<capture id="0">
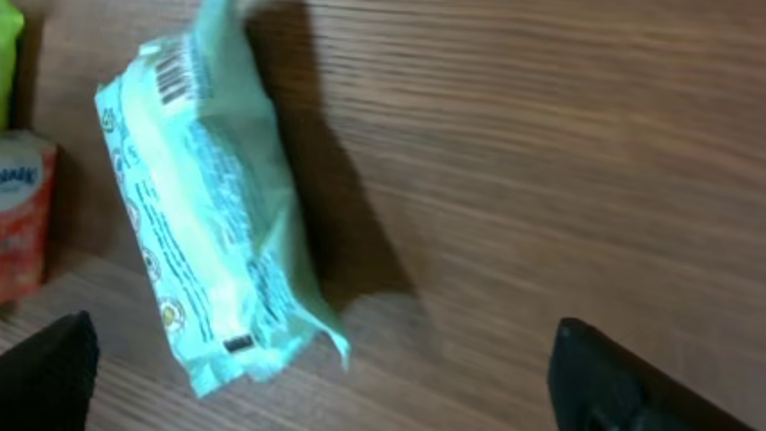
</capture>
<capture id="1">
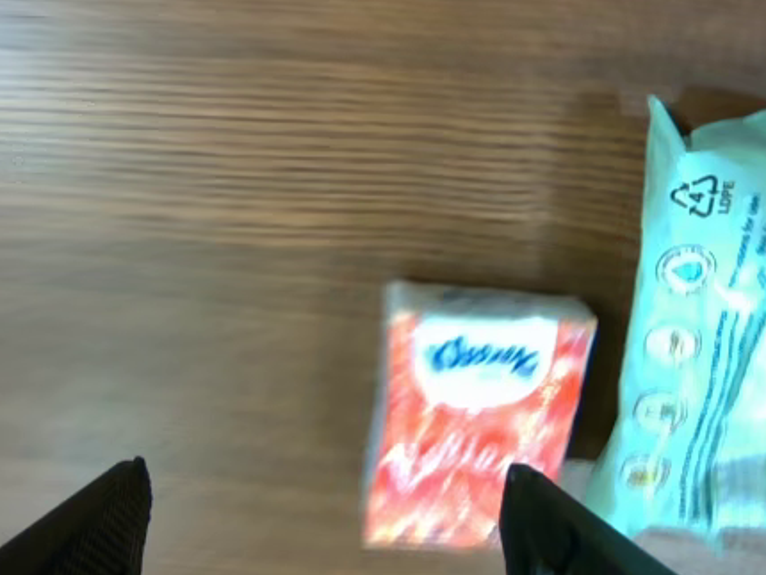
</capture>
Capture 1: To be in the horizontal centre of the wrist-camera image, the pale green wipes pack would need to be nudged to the left.
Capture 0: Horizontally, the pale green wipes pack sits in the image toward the left.
